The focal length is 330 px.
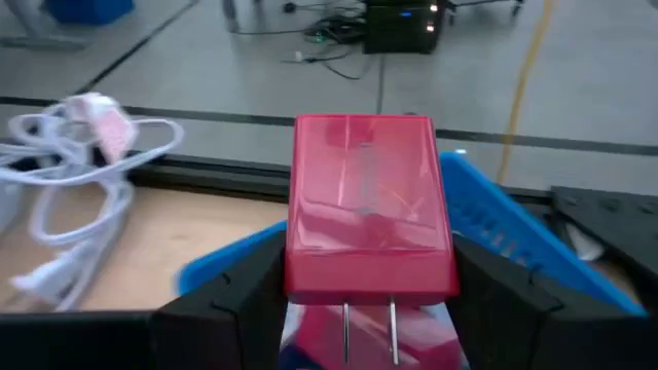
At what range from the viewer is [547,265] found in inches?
5.80

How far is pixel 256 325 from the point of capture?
0.070 meters

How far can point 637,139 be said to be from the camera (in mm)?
1449

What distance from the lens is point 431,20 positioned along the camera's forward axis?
6.453 ft

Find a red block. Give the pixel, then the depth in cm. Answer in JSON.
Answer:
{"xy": [367, 210], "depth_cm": 9.1}

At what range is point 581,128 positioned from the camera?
151.3cm

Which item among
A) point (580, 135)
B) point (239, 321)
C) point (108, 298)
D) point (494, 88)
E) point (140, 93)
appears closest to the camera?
point (239, 321)

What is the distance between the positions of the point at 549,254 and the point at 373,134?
10.4 centimetres

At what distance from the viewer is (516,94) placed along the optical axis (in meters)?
1.722

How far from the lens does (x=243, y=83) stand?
1.921 meters

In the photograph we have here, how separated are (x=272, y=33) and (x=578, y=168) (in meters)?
2.019

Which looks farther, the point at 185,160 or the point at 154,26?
the point at 154,26

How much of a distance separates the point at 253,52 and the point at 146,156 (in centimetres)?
214.5

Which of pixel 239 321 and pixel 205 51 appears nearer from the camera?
pixel 239 321

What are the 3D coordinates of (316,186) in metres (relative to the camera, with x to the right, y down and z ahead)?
(-0.004, 0.000, 0.095)

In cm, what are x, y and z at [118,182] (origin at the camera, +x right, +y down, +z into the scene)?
(-14.8, -0.3, 23.1)

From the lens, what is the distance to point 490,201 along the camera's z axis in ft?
0.547

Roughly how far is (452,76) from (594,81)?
0.742 m
